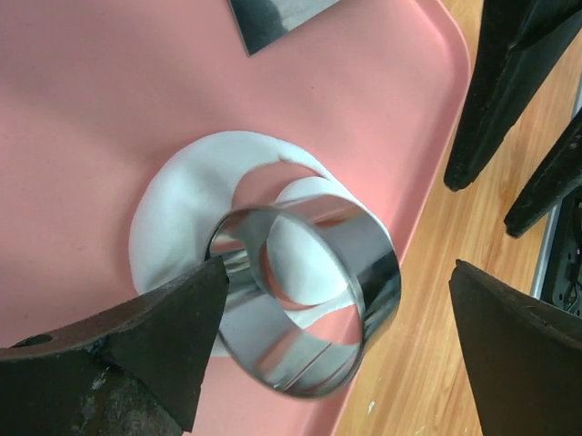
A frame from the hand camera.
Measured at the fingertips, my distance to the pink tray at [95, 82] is 0.115 m.
